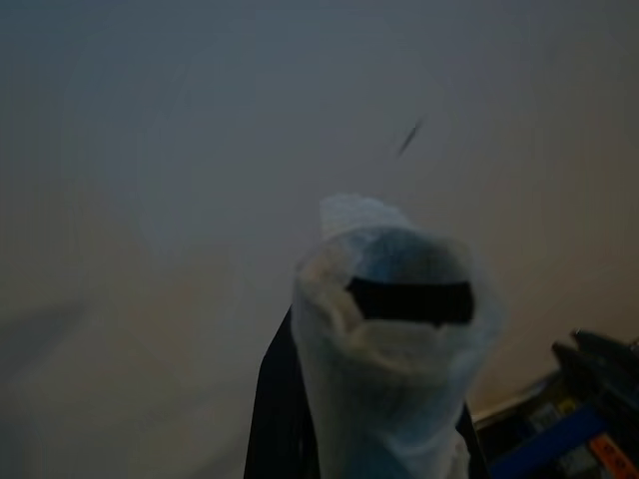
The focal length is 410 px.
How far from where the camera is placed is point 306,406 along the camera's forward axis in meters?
0.065

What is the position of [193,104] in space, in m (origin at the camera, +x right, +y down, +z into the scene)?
(-0.055, -0.057, 0.173)

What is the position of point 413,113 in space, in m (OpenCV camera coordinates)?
(0.050, -0.069, 0.224)

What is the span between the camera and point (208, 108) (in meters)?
0.177

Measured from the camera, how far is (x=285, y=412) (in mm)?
66

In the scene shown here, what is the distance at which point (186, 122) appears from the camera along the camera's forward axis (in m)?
0.177

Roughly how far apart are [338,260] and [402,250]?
11mm

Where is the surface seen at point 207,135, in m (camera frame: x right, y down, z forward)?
(-0.052, -0.047, 0.184)

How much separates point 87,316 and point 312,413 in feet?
0.631

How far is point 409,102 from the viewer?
0.717 feet

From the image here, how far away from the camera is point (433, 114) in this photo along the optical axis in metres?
0.230

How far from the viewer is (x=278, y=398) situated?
6.8 cm

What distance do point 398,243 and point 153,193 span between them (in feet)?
0.513

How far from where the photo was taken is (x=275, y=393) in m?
0.068

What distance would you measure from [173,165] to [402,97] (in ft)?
0.399

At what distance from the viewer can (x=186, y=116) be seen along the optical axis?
17.5cm
